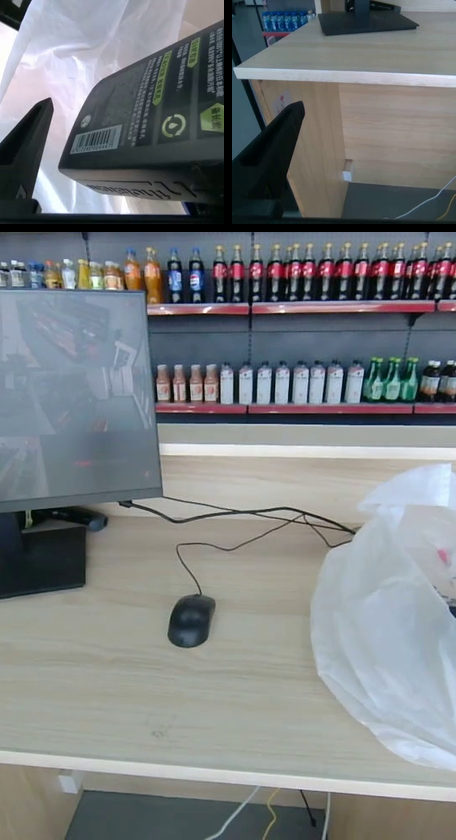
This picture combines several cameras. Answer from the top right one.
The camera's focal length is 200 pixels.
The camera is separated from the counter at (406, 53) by 0.342 m.
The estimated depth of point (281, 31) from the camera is 1.361 m.
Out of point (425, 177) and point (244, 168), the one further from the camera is point (425, 177).
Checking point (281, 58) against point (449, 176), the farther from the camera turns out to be point (449, 176).
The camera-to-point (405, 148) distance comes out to 0.953 m.
